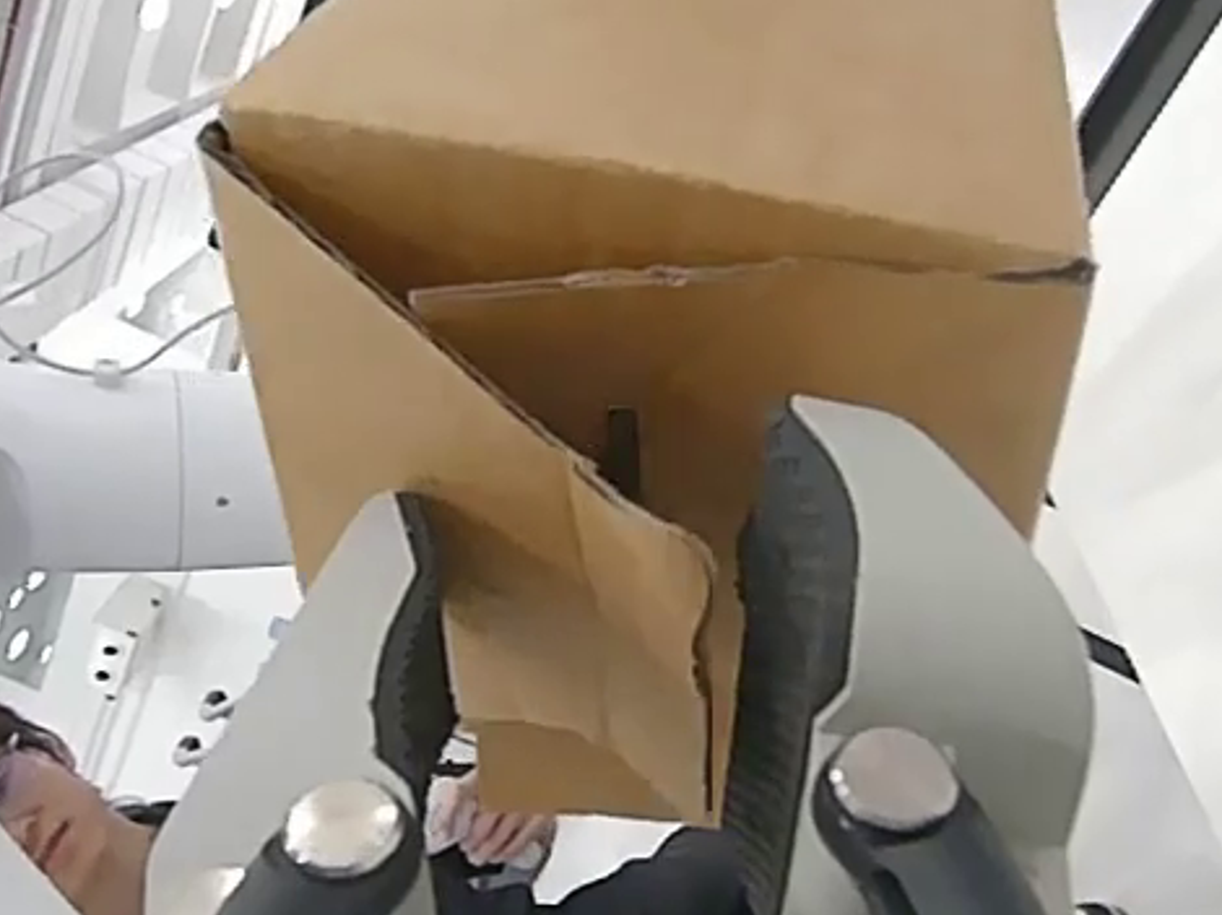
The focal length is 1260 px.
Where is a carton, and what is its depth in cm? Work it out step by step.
Position in the image: (617, 165)
Opposite edges: (258, 394), (1091, 271)
Apparent span = sqrt((1091 - 258)^2 + (394 - 271)^2) = 842 px
True span: about 8.3 cm
Depth = focal length * true span / apparent span = 1260 * 8.3 / 842 = 12.4 cm
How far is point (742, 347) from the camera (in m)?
0.125
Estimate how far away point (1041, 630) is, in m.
0.090
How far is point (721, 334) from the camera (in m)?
0.124
